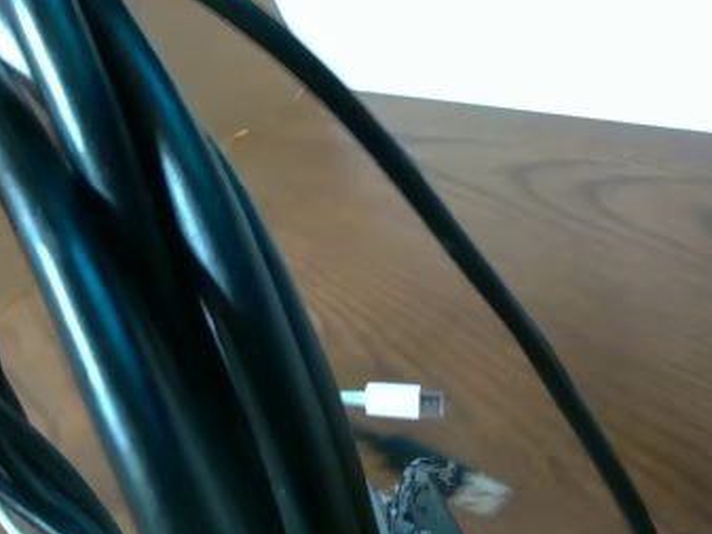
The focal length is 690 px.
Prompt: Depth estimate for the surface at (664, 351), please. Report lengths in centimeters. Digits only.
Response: 44.2

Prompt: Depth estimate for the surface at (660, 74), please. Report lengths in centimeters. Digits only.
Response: 60.1

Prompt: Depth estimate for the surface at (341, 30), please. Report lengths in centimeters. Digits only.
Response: 94.8

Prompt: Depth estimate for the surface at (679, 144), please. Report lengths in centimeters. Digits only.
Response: 60.2

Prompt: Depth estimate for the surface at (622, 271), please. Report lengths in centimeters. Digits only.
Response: 51.3

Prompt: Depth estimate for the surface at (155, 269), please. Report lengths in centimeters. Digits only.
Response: 6.2

